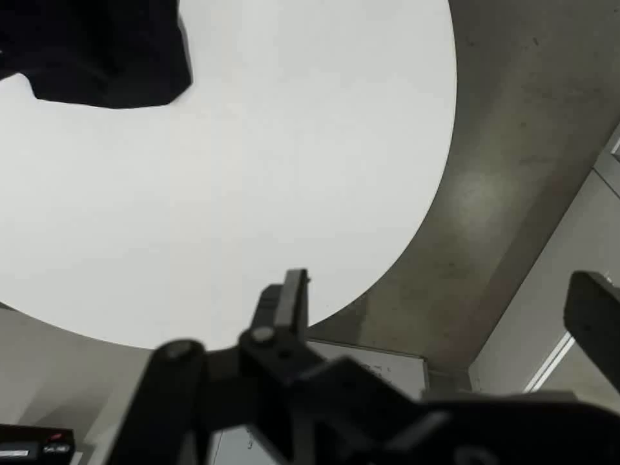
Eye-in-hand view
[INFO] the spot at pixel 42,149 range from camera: 27 inches
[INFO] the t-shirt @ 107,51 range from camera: 22 inches
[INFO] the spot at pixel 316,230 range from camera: 28 inches
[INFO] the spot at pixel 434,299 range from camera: 68 inches
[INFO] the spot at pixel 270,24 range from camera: 22 inches
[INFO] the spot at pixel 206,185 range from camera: 27 inches
